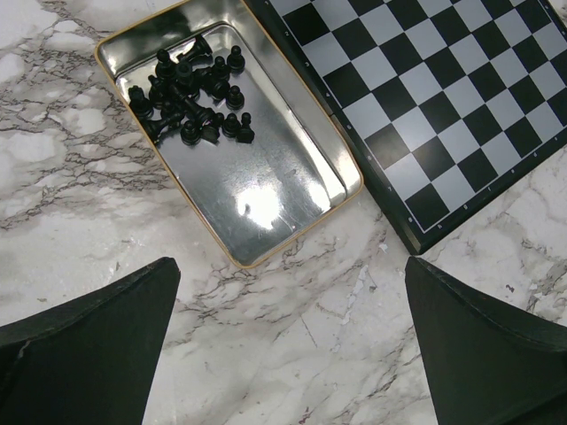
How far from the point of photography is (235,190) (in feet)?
1.049

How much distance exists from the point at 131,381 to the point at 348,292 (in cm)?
23.5

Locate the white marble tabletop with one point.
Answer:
[36, 178]

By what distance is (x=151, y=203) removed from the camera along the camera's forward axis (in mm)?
311

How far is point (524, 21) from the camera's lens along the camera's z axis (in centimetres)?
37.2

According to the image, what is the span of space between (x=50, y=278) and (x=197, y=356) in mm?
123

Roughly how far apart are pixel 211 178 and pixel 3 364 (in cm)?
25.8

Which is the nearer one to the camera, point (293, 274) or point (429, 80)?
point (293, 274)

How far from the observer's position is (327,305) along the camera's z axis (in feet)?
1.048

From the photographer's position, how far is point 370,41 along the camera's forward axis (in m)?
0.342

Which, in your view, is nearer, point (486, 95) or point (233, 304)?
point (233, 304)

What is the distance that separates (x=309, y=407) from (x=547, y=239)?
0.277 m

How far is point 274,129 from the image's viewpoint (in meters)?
0.332

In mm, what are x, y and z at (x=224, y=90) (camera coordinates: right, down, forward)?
(-48, -100, 320)

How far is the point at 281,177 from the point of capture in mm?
327

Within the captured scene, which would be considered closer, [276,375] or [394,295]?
[276,375]

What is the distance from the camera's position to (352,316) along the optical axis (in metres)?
0.321

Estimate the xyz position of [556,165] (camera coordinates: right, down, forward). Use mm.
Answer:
(280, -49, 373)
